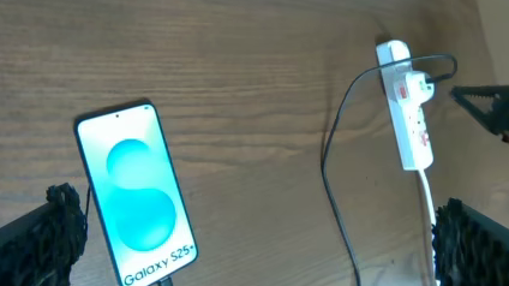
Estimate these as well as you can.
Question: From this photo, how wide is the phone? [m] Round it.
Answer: Roughly 0.07 metres

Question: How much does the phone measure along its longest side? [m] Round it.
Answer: Roughly 0.16 metres

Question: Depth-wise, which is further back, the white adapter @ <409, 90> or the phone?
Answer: The white adapter

